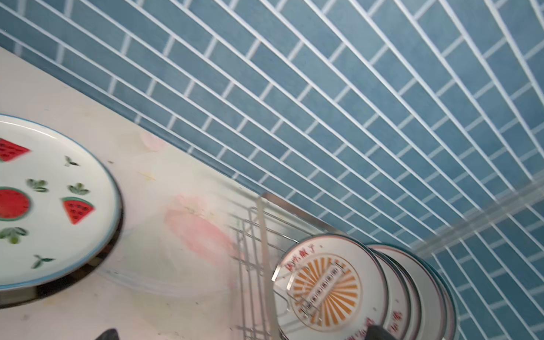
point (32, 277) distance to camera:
19.8 cm
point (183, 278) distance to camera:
33.8 cm
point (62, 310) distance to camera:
22.1 cm
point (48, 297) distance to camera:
22.0 cm
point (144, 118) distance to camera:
50.3 cm
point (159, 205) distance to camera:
39.1 cm
